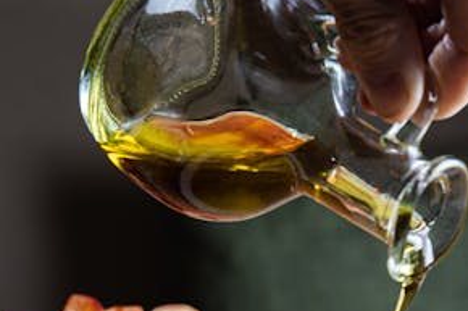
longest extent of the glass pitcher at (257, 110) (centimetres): 12.6
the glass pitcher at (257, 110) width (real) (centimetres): 7.4
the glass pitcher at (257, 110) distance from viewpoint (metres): 0.685
